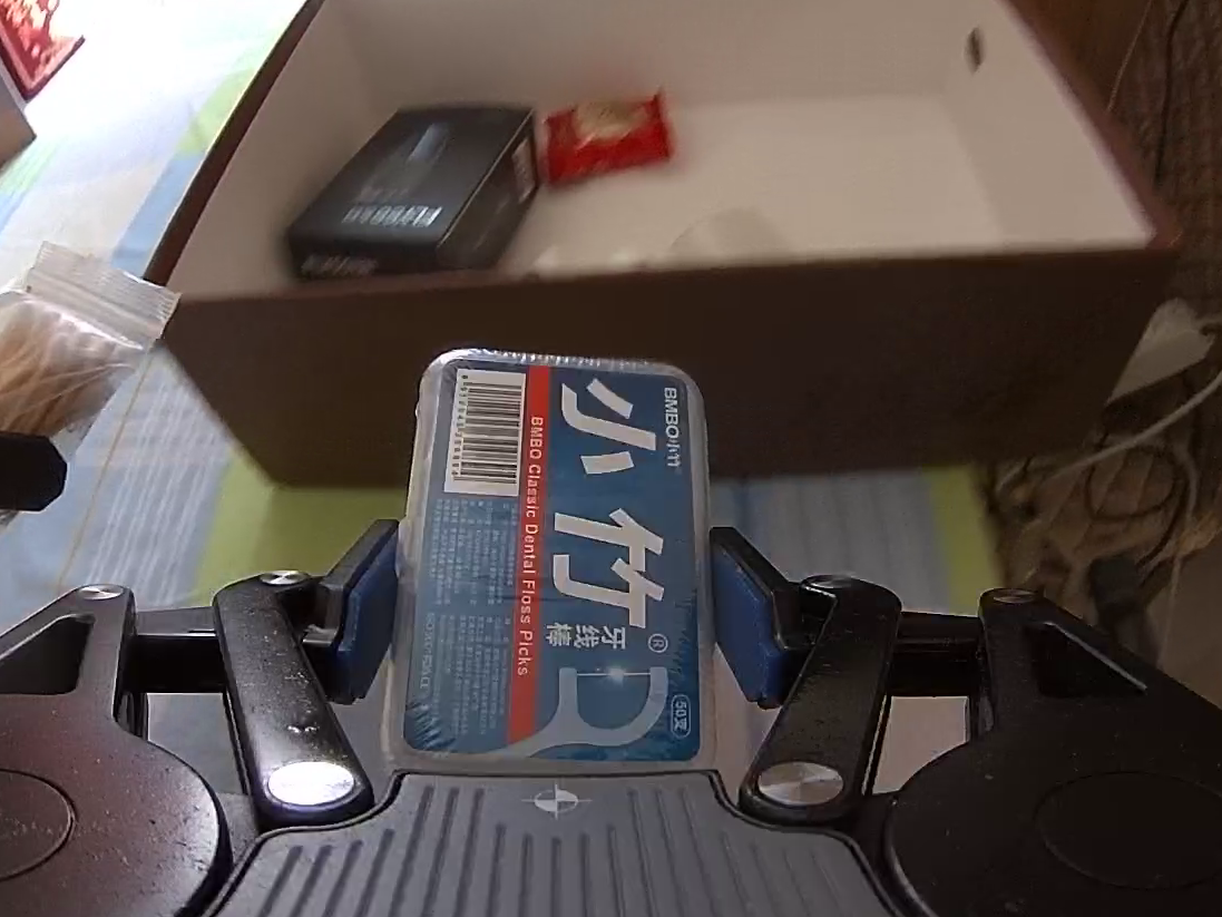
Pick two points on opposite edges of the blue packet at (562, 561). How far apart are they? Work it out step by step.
Actual size ≈ 4.7 cm
Opposite edges: (398, 559), (705, 564)
Apparent size = √((705 - 398)² + (564 - 559)²) = 307 px
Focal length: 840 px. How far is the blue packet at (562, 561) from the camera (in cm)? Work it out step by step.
Depth = focal length × actual size / apparent size = 840 × 4.7 / 307 = 12.9 cm
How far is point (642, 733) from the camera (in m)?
0.11
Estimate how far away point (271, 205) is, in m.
0.36
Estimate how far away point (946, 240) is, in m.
0.37
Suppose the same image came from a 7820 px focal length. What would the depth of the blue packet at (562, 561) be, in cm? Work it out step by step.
Depth = focal length × actual size / apparent size = 7820 × 4.7 / 307 = 119.7 cm
